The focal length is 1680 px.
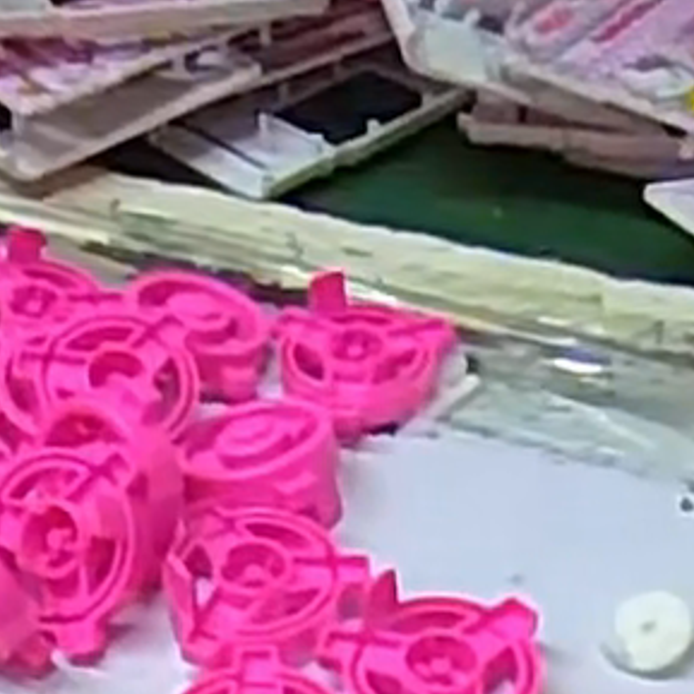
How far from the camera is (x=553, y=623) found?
1.477 ft

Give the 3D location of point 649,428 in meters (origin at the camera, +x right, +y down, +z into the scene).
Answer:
(0.090, 0.025, 0.515)

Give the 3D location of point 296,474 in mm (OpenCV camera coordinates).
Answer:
(-14, 35, 467)

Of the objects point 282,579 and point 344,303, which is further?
point 344,303

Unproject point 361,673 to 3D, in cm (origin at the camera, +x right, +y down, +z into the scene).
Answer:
(0.3, 8.2, 42.2)

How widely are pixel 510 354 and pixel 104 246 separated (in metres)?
0.148

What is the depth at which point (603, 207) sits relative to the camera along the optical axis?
61.1cm

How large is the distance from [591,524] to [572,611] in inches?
1.52

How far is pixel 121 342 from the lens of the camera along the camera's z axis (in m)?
0.503

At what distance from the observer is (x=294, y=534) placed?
1.507 feet

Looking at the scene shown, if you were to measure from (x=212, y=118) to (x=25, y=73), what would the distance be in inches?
3.17

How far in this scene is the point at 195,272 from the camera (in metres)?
0.559

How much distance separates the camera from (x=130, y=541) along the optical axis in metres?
0.440

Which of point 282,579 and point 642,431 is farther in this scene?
point 642,431

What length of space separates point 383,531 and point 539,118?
18.3 cm

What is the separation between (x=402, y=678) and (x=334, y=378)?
0.125m

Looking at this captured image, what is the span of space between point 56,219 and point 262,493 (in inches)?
6.63

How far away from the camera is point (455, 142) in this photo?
25.61 inches

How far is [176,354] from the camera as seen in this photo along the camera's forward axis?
0.505 m

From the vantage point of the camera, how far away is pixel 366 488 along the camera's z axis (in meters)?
0.499
